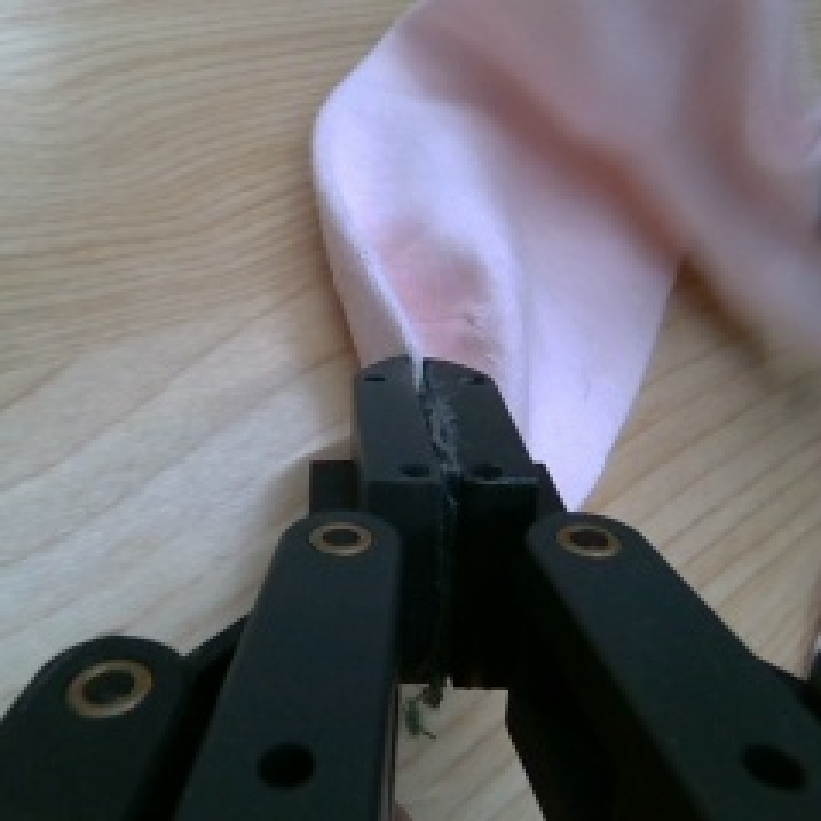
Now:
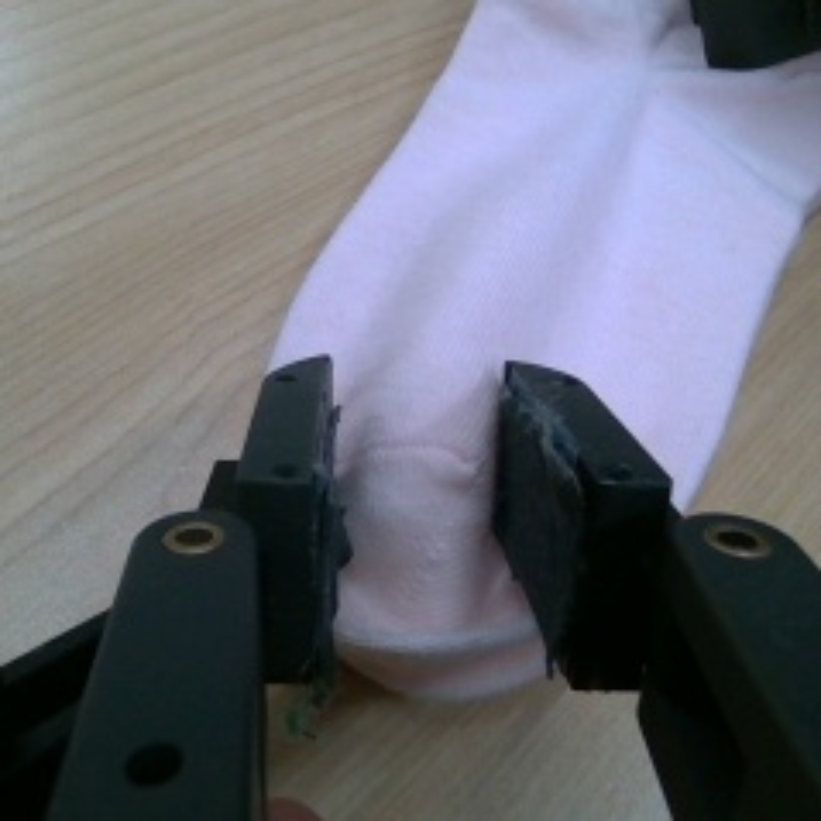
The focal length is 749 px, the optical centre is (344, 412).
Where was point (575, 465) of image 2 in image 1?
on the gripper
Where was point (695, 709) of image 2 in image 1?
on the gripper
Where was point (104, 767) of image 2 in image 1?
on the gripper
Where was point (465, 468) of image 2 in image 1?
out of view
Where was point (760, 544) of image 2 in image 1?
on the gripper
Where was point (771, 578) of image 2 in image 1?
on the gripper
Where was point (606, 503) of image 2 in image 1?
on the gripper
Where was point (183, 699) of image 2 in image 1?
on the gripper
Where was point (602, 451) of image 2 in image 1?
on the gripper
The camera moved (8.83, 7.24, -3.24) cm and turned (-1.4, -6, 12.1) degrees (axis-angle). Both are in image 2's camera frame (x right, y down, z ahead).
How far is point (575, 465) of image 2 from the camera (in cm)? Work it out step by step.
In image 1: it moves with the camera, so can't triangulate
Estimated depth ≈ 7.7 cm
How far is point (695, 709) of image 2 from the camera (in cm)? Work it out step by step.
In image 1: it moves with the camera, so can't triangulate
Estimated depth ≈ 6.6 cm
